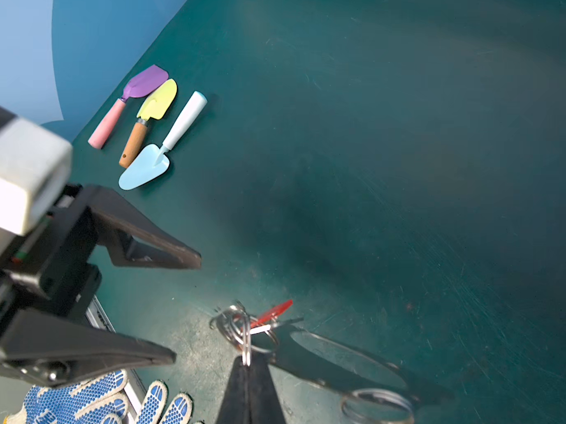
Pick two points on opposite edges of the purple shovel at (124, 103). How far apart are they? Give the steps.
Real size ≈ 20.0 cm
Edge pixels: (88, 142), (159, 68)
Apparent size = sqrt((159 - 88)^2 + (142 - 68)^2) = 103 px
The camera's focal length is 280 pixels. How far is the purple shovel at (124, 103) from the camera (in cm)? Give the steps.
Distance = focal length * real size / apparent size = 280 * 20.0 / 103 = 54.4 cm
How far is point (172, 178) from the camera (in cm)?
46.6
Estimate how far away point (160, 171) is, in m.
0.465
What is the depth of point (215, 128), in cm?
46.7
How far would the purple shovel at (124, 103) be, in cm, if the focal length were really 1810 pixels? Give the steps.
Distance = focal length * real size / apparent size = 1810 * 20.0 / 103 = 351.5 cm
